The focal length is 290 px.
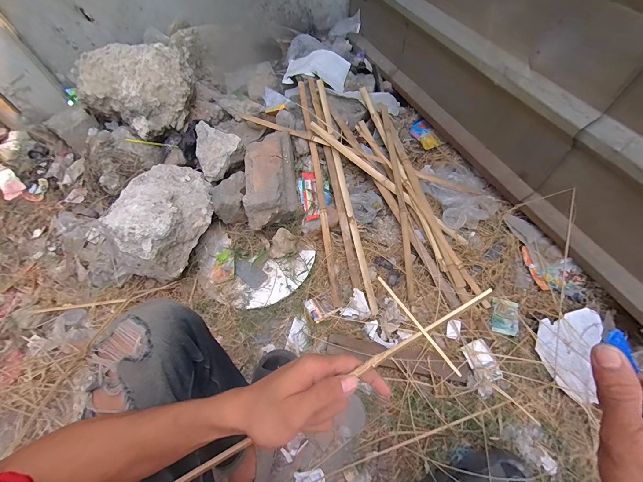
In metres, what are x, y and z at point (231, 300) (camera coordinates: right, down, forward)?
(-0.265, 0.177, 0.845)

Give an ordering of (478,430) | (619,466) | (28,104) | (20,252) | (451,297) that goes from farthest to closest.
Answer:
(28,104) > (20,252) > (451,297) > (478,430) > (619,466)

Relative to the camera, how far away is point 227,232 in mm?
934

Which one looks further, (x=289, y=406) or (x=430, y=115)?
(x=430, y=115)

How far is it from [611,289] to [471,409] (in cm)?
47.6

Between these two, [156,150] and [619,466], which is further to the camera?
[156,150]

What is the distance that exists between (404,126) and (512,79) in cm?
41.8

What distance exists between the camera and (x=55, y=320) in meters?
0.809

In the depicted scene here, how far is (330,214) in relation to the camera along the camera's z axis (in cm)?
92.5

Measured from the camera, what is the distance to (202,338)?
1.400ft

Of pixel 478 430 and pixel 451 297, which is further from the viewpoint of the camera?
pixel 451 297

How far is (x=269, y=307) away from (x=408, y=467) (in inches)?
20.05

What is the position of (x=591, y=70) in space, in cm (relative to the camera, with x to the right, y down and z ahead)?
(58.0, -36.7, 61.3)

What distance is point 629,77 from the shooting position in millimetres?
559

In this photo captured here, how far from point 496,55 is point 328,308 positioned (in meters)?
0.843

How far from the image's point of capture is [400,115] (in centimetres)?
115.2

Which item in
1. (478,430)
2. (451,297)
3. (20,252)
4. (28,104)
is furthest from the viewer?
(28,104)

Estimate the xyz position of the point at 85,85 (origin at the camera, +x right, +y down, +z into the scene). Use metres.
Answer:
(-0.774, -0.513, 0.939)

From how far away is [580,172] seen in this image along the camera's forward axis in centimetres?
72.8

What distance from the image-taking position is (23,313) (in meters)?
0.803

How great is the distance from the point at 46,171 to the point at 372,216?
1.209 metres

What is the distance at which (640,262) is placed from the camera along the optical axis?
2.316ft

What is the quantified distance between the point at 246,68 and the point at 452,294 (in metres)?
1.160
